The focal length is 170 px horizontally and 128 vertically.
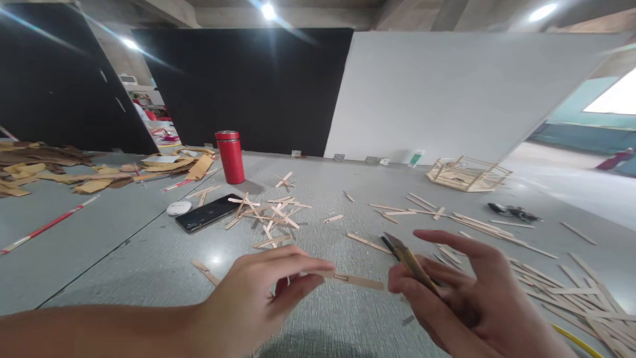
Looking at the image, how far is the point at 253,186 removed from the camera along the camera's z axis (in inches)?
21.27

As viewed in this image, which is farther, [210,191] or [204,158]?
[204,158]

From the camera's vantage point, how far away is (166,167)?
1.849 ft

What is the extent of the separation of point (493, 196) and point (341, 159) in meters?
0.56

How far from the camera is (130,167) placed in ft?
1.68

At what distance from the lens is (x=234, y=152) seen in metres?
0.47

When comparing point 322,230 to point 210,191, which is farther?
point 210,191

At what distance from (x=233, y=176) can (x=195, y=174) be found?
0.512 ft

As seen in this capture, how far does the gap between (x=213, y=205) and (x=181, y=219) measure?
82mm

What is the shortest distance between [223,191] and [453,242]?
522 millimetres

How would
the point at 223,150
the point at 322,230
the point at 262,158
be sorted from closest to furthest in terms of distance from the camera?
1. the point at 322,230
2. the point at 223,150
3. the point at 262,158

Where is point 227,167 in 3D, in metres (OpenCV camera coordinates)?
(-0.286, -0.051, 0.492)

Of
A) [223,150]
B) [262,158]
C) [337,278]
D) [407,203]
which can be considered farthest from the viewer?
[262,158]

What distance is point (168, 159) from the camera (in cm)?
61.0

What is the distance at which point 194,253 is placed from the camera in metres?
0.29

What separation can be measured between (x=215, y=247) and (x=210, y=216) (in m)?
0.11

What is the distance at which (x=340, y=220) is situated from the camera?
1.471ft

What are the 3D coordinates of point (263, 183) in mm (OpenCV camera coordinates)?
(-191, 20, 569)

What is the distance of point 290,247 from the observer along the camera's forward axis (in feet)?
0.60

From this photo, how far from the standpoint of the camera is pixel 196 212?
0.38 m

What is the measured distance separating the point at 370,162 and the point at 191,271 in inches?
33.72

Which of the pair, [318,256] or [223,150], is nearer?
[318,256]

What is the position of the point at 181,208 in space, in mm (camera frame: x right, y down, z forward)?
(-345, 98, 371)
